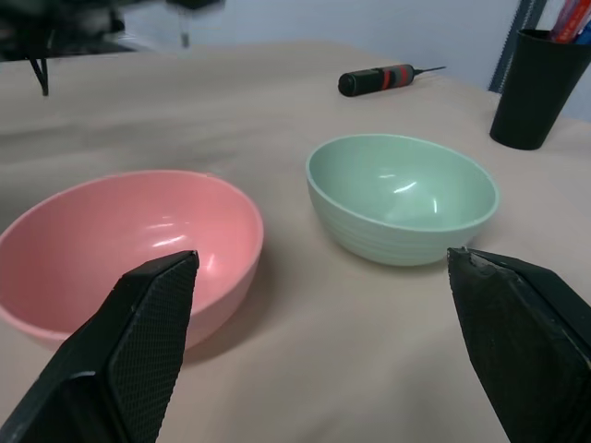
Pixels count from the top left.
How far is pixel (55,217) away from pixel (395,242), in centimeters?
20.1 cm

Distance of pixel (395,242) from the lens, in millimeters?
213 mm or so.

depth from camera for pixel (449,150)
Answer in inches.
11.1 in or so.

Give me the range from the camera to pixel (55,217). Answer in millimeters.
Approximately 215 mm.

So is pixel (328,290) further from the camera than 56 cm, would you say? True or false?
False

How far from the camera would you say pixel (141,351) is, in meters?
Roughly 0.065 m from the viewpoint.

